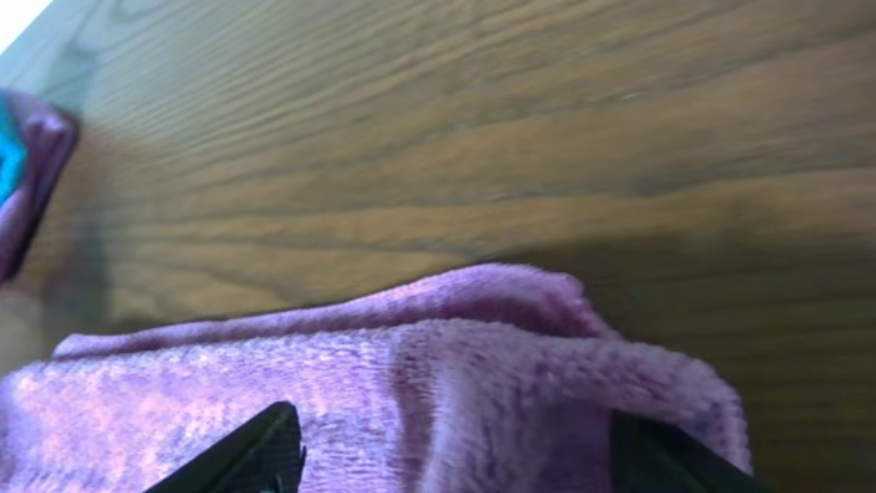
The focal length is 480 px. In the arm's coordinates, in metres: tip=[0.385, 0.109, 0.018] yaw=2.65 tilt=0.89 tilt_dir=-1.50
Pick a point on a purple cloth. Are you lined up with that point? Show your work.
Purple cloth: pixel (46, 127)
Where the gripper would land, going straight down: (471, 435)
Gap right in the picture: about -0.351 m
Gap up in the picture: about 0.196 m
Picture right, in the arm's axes = (cos(yaw), sin(yaw)) = (cos(2.65), sin(2.65)) = (-0.882, 0.472)
Picture up, in the arm's axes = (-sin(yaw), cos(yaw)) = (-0.472, -0.882)
Move = gap right * picture right + gap up * picture up = -0.351 * (-0.882, 0.472) + 0.196 * (-0.472, -0.882) = (0.217, -0.339) m
Goal = tip + move = (0.385, 0.109) + (0.217, -0.339) = (0.602, -0.230) m
Distance to move = sqrt(0.217^2 + (-0.339)^2) = 0.403 m
Lined up (within 0.02 m)? 0.403 >= 0.02, so no
